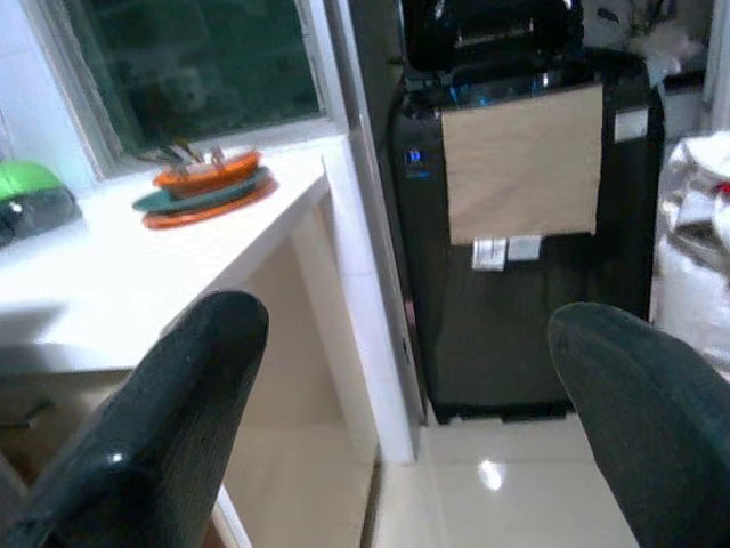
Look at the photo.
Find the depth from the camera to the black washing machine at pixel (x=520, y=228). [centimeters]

99.9 centimeters

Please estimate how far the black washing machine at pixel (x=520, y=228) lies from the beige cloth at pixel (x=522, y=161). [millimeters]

143 millimeters

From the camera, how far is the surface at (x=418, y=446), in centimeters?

118.6 centimeters

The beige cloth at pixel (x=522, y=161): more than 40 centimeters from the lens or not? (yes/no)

Yes

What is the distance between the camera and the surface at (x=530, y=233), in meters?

1.000 meters

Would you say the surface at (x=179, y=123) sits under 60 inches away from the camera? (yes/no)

Yes

